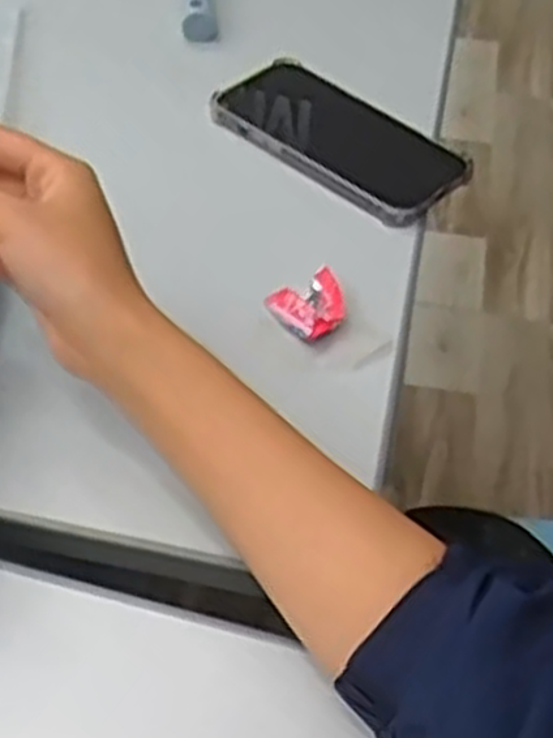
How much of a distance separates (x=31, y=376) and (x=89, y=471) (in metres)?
0.065

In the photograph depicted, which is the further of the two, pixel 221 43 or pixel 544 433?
pixel 544 433

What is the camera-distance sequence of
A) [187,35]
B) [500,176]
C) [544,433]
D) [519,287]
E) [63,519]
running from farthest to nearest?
1. [500,176]
2. [519,287]
3. [544,433]
4. [187,35]
5. [63,519]

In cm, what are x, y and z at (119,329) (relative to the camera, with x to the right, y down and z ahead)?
(-6.6, -1.6, 43.2)

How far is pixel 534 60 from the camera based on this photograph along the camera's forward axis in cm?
201.3

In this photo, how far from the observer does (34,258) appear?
0.437 metres

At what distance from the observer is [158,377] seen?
433mm

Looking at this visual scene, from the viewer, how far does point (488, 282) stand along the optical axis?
1610mm

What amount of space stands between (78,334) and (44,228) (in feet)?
0.150

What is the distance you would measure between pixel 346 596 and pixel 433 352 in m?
1.108

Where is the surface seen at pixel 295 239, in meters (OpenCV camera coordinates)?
(0.012, -0.082, 0.675)

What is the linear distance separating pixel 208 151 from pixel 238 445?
1.053ft

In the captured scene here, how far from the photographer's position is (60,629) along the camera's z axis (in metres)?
0.426

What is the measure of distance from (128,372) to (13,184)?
4.46 inches

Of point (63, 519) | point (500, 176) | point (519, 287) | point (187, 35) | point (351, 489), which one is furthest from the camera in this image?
point (500, 176)

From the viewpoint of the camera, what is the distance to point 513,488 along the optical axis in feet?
4.380

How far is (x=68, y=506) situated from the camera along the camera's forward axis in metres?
0.474

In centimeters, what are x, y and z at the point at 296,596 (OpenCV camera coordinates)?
(0.8, 9.2, 40.6)

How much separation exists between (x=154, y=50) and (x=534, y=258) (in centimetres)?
97.6

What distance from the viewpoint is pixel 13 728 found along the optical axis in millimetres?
405

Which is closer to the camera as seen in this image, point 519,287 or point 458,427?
point 458,427

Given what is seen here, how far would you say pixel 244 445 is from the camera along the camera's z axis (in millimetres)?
425

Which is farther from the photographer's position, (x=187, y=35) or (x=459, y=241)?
(x=459, y=241)
